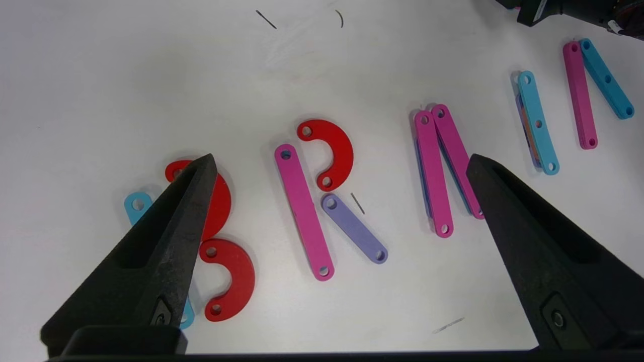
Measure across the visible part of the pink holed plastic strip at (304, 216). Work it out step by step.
Physical size ≈ 13.2 cm
Edge pixels: (281, 144), (326, 280)
Size in pixels = √((326 - 281)² + (280 - 144)²) = 143 px
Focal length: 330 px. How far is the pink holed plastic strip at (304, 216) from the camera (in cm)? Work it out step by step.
Depth = focal length × physical size / size in pixels = 330 × 13.2 / 143 = 30.5 cm
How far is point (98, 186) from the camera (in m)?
0.264
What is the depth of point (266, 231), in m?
0.297
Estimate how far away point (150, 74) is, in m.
0.273
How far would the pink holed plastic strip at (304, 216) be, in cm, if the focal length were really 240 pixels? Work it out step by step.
Depth = focal length × physical size / size in pixels = 240 × 13.2 / 143 = 22.2 cm
